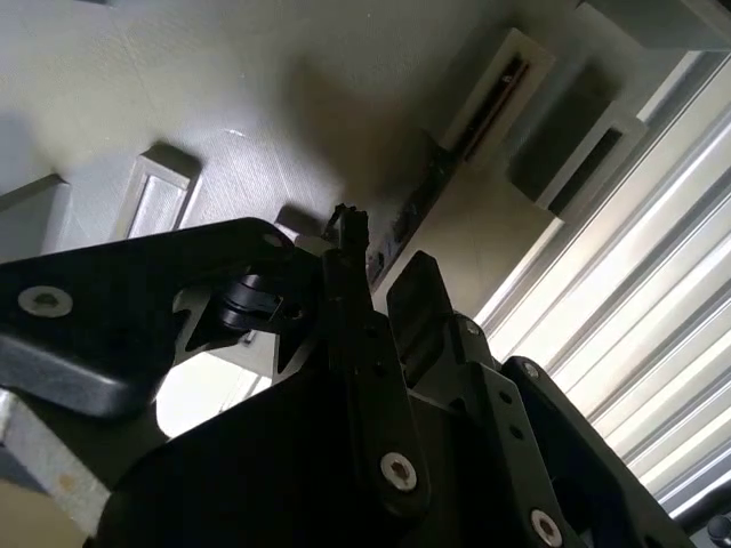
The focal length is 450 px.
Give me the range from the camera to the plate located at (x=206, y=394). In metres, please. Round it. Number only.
0.21

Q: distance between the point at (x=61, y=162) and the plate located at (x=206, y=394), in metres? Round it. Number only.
0.12

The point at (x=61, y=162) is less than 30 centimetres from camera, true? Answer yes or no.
Yes

